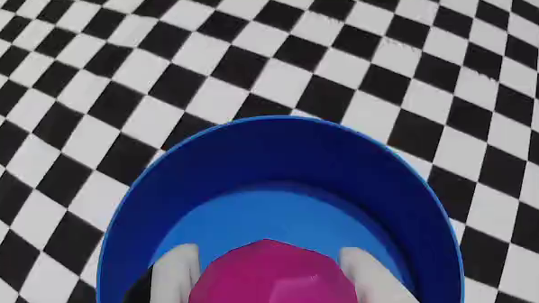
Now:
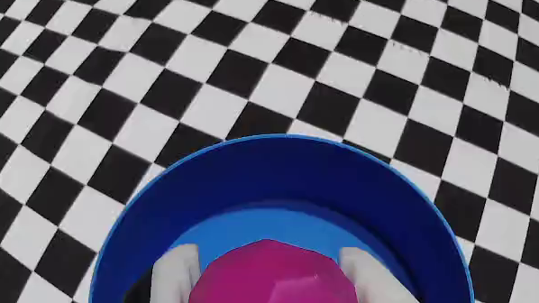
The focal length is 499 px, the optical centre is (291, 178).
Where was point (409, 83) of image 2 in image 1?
[402, 76]
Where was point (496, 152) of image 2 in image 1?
[485, 140]
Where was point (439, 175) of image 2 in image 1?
[430, 160]
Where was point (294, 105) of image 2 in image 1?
[293, 97]
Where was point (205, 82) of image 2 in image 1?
[210, 75]
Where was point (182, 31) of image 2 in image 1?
[187, 28]
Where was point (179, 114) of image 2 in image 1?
[185, 104]
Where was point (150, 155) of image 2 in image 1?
[157, 142]
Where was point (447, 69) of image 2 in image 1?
[438, 64]
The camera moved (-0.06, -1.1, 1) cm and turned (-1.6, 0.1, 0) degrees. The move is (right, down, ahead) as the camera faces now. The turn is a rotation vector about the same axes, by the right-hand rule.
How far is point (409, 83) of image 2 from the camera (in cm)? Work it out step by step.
In image 1: (402, 76)
Lens distortion: too large to triangulate
Depth by eye ≈ 19.9 cm
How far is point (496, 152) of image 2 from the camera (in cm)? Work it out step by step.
In image 1: (485, 140)
Lens distortion: too large to triangulate
Depth by eye ≈ 18.5 cm
